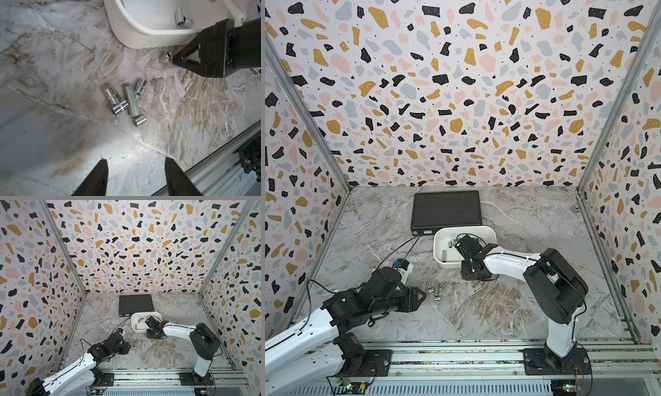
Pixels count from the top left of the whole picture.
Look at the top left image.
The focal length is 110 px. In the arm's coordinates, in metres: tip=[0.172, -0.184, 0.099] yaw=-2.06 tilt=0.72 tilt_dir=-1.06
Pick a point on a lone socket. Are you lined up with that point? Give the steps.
Lone socket: pixel (165, 58)
Where the gripper would land if lowered straight down: (113, 142)
Offset right in the image ≈ 0.093 m
Offset up in the image ≈ 0.142 m
Image right, in the arm's axes = (cos(yaw), sin(yaw)) = (cos(-2.06), sin(-2.06)) = (-0.470, -0.883)
Image up, in the arm's axes = (-sin(yaw), cos(yaw)) = (0.883, -0.470)
Move = offset right × image right + offset up × image up = 0.093 × (-0.470, -0.883) + 0.142 × (0.883, -0.470) = (0.082, -0.149) m
Target = tip + move = (0.172, -0.184) + (0.082, -0.149) = (0.254, -0.333) m
Distance to move = √(0.082² + (-0.149)²) = 0.170 m
Lined up (within 0.02 m)? 0.170 ≥ 0.02, so no
